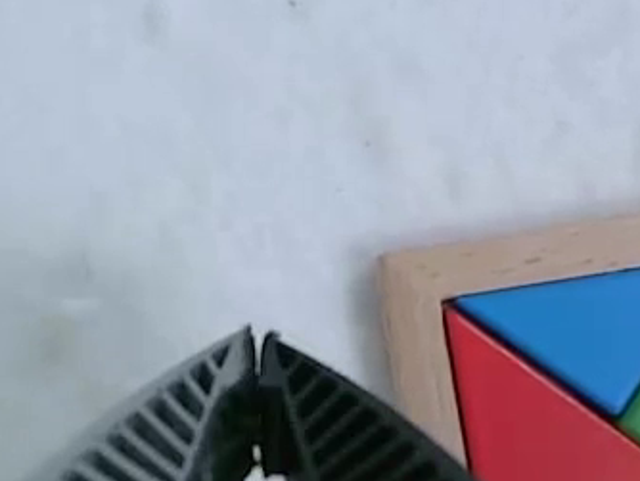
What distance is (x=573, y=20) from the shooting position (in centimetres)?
16.7

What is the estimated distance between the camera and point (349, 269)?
161 mm

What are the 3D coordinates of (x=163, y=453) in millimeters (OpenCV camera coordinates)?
(-18, 24, 100)

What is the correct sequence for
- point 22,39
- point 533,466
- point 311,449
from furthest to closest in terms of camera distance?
1. point 22,39
2. point 533,466
3. point 311,449

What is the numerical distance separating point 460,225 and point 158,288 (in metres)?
0.06

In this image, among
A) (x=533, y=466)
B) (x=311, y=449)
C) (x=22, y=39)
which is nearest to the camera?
(x=311, y=449)

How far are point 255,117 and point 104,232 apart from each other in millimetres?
36

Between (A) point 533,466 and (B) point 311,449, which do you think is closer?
(B) point 311,449

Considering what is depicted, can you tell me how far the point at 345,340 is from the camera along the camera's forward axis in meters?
0.16

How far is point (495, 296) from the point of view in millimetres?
151

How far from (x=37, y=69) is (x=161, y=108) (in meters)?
0.03

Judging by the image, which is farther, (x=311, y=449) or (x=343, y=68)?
(x=343, y=68)

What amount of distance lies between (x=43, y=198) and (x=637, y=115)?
114 mm

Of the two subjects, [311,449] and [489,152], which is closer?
[311,449]

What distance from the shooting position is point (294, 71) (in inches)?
6.59

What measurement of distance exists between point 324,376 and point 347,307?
0.153ft

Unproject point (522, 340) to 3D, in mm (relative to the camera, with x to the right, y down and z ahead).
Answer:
(35, 17, 150)

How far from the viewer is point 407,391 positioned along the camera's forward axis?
15.1 cm

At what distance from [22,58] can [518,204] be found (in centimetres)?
10.1

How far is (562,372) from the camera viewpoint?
0.15 meters

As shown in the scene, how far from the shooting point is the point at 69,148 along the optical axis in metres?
0.17

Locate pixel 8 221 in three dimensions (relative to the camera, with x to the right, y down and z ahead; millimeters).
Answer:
(-60, -4, 165)

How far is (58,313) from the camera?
0.16 m
